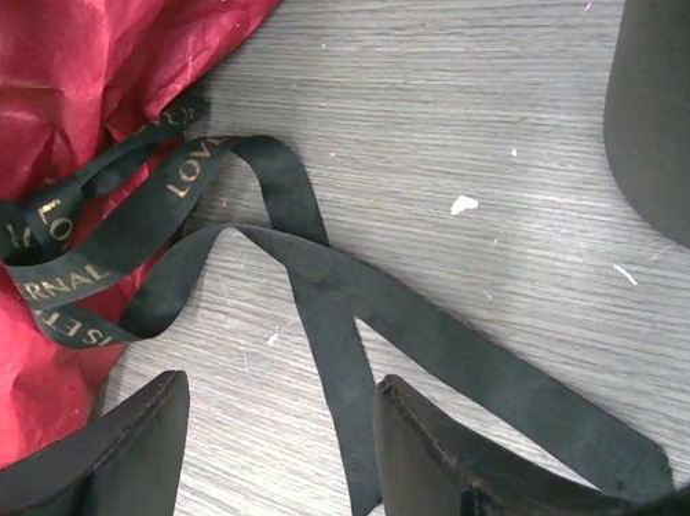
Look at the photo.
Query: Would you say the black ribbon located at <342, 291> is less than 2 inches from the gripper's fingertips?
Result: No
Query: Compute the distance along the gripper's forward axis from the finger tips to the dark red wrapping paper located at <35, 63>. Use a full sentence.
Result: The along-axis distance from the fingertips to the dark red wrapping paper located at <35, 63> works out to 127 millimeters.
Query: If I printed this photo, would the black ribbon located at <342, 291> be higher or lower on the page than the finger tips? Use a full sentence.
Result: In the photo, the black ribbon located at <342, 291> appears higher than the finger tips.
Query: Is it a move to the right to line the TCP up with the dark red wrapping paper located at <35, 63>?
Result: No
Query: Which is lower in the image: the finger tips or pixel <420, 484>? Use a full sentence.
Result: In the image, pixel <420, 484> appears lower than the finger tips.
